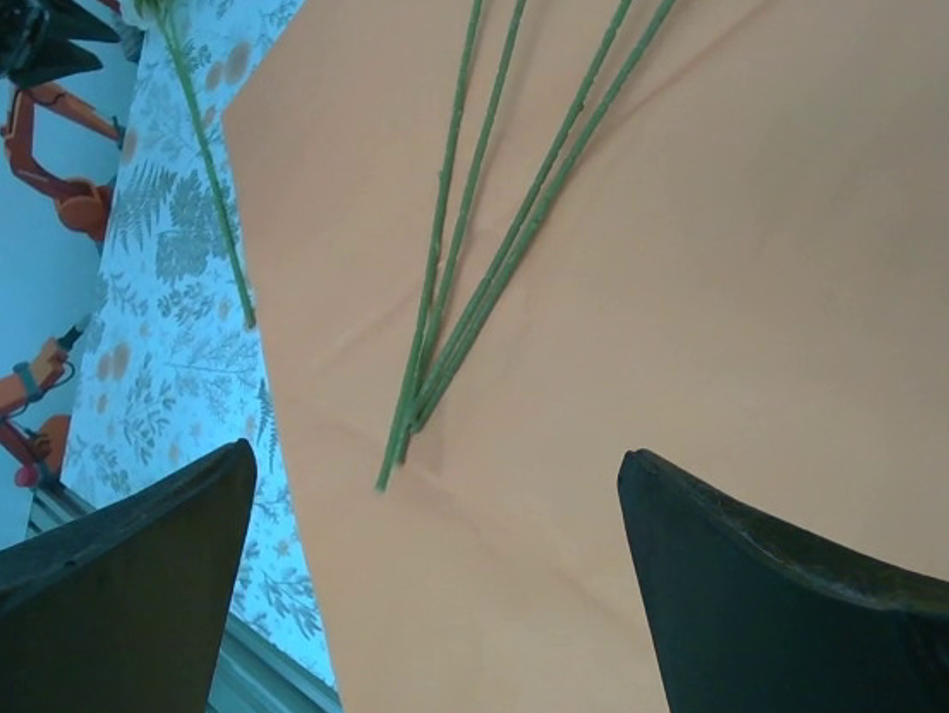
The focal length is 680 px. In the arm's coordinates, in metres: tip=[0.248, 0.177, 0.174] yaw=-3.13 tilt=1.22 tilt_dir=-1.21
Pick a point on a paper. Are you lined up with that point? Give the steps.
Paper: at (745, 299)
Where the gripper would land if lowered straight down: (718, 488)
Gap right in the image ~ 0.018 m
Gap up in the image ~ 0.073 m
Image right, in the arm's axes = (cos(yaw), sin(yaw)) = (cos(-3.13), sin(-3.13)) = (-1.000, -0.012)
Image up, in the arm's axes = (-sin(yaw), cos(yaw)) = (0.012, -1.000)
Move = gap right * image right + gap up * image up = 0.018 * (-1.000, -0.012) + 0.073 * (0.012, -1.000) = (-0.017, -0.073) m
New position = tip + move = (0.248, 0.177) + (-0.017, -0.073) = (0.231, 0.104) m
Length of the move = sqrt((-0.017)**2 + (-0.073)**2) = 0.075 m
Lined up (within 0.02 m)? 0.075 >= 0.02, so no
